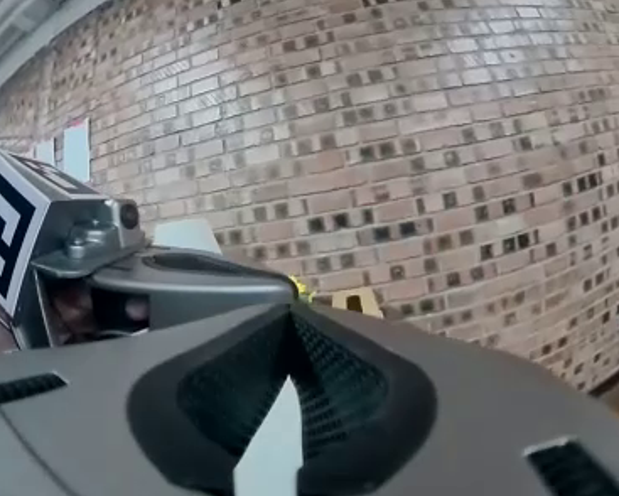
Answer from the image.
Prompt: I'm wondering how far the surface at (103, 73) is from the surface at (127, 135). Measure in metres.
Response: 0.390 meters.

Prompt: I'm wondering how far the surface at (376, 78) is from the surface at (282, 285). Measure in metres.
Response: 0.766 meters.

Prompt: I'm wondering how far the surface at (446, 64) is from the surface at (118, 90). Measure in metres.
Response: 1.262 meters.

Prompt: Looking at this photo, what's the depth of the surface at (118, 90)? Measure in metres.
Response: 0.746 meters.

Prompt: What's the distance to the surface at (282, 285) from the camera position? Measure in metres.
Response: 0.127 meters.

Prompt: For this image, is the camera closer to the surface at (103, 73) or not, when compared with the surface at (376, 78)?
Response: No.

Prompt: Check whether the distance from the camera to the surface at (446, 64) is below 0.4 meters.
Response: No.

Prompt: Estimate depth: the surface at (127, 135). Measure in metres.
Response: 0.776 meters.

